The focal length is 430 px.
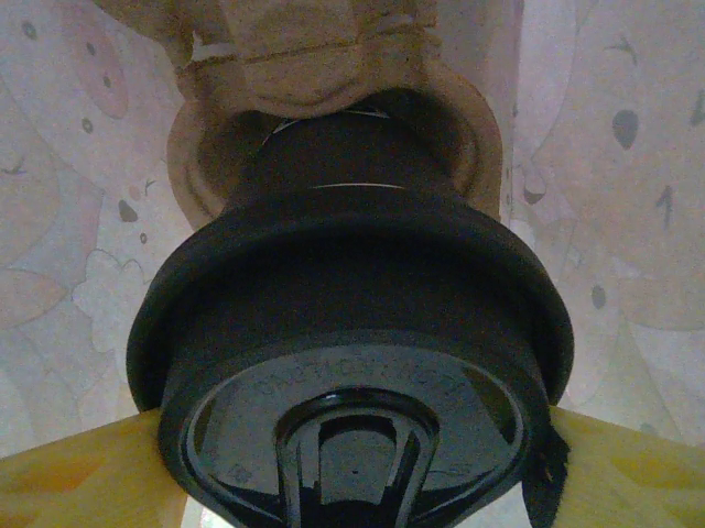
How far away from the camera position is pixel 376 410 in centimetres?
7.0

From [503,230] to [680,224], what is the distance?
0.028m

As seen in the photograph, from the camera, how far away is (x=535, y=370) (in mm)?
72

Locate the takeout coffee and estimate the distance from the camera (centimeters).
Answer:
(353,330), 6.0 centimeters

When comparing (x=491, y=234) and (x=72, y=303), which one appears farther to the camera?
(x=72, y=303)

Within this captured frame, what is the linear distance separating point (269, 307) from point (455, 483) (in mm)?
55

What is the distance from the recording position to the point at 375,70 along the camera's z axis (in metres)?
0.112

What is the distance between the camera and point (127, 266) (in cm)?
12.1

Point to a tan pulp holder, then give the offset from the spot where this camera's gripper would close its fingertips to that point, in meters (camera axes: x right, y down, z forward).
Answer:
(198, 165), offset (-0.047, -0.066, 0.040)

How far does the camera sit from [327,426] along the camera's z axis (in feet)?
0.240

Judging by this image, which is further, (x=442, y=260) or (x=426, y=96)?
(x=426, y=96)

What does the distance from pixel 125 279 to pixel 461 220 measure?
0.311 feet

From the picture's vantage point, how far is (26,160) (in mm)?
90

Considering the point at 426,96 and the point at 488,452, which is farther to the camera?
the point at 426,96

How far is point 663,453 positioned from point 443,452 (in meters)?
0.035

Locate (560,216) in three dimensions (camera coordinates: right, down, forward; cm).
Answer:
(5.4, -1.3, 10.9)

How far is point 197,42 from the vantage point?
0.360 feet

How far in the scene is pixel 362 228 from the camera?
68 millimetres

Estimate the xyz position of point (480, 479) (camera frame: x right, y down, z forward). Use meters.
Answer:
(0.027, 0.043, 0.086)
